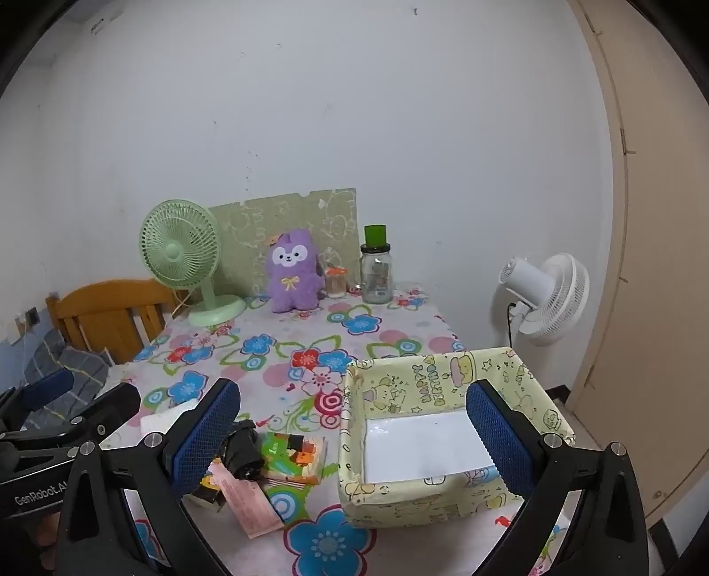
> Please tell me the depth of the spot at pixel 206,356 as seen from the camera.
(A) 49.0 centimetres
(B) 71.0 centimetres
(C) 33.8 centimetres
(A) 49.0 centimetres
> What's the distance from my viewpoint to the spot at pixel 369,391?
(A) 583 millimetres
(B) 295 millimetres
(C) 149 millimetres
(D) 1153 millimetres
(B) 295 millimetres
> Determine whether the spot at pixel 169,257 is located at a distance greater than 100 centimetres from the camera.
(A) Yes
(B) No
(B) No
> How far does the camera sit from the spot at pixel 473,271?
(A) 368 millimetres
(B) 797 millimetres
(B) 797 millimetres
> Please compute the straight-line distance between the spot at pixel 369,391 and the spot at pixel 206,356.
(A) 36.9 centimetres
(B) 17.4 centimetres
(A) 36.9 centimetres
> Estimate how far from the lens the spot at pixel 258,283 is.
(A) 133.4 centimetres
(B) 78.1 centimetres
(B) 78.1 centimetres
